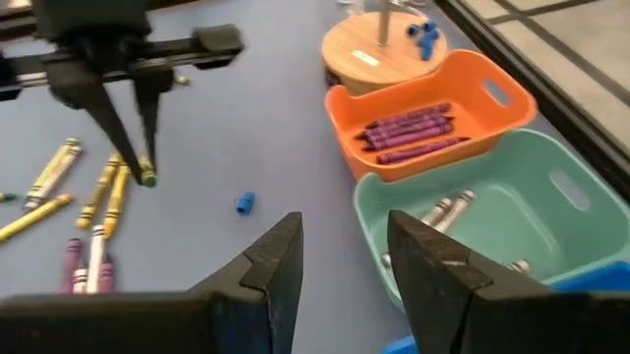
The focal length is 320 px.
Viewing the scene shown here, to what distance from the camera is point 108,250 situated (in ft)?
0.915

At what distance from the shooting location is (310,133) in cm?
33.7

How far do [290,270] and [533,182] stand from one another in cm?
24.4

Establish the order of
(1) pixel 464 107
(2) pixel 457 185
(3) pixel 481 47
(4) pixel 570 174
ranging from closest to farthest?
(4) pixel 570 174
(2) pixel 457 185
(1) pixel 464 107
(3) pixel 481 47

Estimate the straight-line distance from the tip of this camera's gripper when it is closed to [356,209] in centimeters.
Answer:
10.3

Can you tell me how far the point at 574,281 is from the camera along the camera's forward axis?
0.175 metres

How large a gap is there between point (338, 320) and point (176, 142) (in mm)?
249

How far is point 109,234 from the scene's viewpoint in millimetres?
285

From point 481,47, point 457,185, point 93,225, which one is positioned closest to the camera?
point 457,185

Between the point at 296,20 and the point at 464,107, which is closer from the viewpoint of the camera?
the point at 464,107

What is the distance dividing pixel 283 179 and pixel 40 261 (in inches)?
8.83

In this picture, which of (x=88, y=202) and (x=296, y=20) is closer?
(x=88, y=202)

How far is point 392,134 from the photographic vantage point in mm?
313

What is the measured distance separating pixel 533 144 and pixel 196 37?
0.850 ft

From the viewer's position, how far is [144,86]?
21.8 centimetres

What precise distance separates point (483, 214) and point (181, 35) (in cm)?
47.0

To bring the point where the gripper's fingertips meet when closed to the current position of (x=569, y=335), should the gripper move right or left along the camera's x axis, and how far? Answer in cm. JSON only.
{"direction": "right", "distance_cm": 2.0}

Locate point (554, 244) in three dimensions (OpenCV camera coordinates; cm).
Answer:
(18.1, 5.2, 23.8)

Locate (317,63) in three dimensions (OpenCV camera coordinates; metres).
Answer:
(0.005, -0.143, 0.408)

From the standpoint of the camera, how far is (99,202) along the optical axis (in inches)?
12.19

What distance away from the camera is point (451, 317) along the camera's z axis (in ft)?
0.212

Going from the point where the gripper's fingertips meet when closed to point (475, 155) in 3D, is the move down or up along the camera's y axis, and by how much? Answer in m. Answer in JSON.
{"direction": "up", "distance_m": 0.034}

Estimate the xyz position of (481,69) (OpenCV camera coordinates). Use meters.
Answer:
(0.154, -0.097, 0.291)

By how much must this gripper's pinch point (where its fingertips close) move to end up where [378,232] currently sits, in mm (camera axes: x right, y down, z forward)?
(42, 28, 150)

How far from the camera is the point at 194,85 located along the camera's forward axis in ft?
1.331

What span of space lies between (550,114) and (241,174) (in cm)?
30.9

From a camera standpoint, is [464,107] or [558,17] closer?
[464,107]
